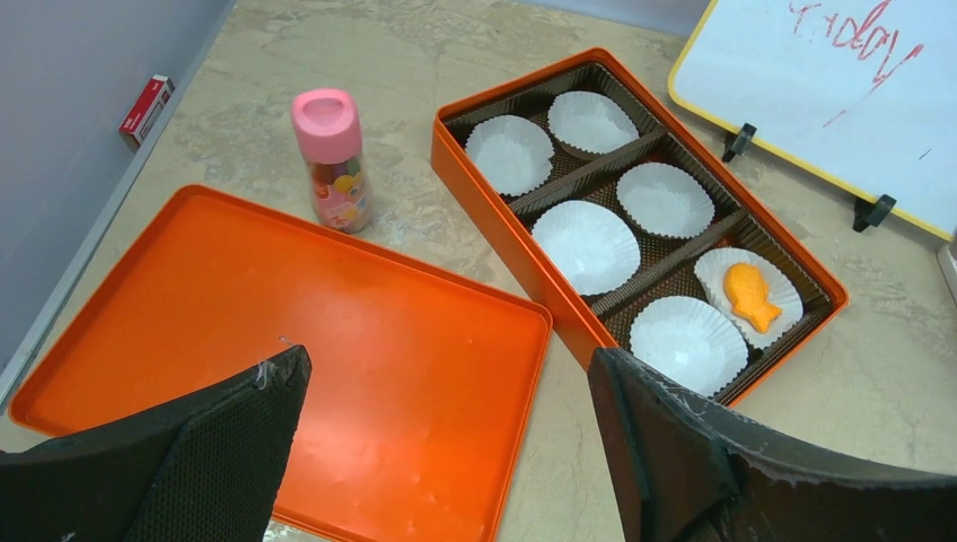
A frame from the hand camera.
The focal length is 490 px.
Input: With pixel x increasing to the right, is the image centre's x minus the pink-capped bottle at [333, 158]'s x-coordinate negative or positive?
Output: Positive
Input: Reading the photo right to left like a line of Arabic text, do you come to the pink-capped bottle at [333, 158] before or after the photo's centre?
Output: After
Input: Does nudging the orange lid at [282, 294] toward the left edge of the picture mean closing in on the orange fish-shaped cookie at [751, 296] sideways?
Output: No
Input: Sorting by position in the frame with the lowest in the image listed first, which of the pink-capped bottle at [333, 158] or the orange lid at [282, 294] comes first?
Output: The orange lid
Input: Using screen coordinates where y increases downward, is the dy needed to move a cursor from the orange fish-shaped cookie at [751, 296] to the pink-capped bottle at [333, 158] positive or negative?
Output: Negative
Input: Suppose the robot picks up the orange fish-shaped cookie at [751, 296], then the orange lid at [282, 294]. Which way does its hand move between the picks, left or right?
Output: Left
